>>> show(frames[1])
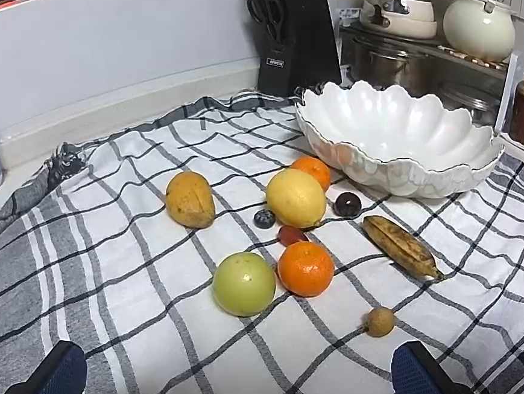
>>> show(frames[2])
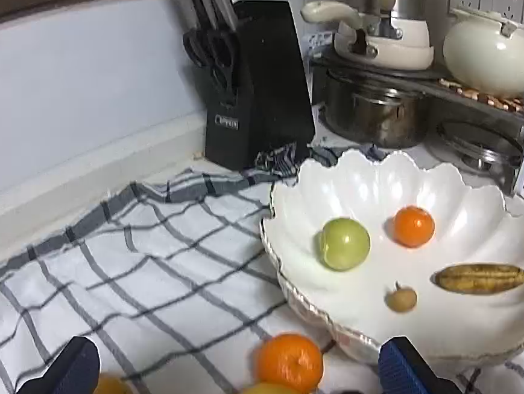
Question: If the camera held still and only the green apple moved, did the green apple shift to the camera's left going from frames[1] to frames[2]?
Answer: no

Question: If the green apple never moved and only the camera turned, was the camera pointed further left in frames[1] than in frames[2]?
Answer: no

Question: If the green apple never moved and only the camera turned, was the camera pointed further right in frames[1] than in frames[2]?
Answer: yes

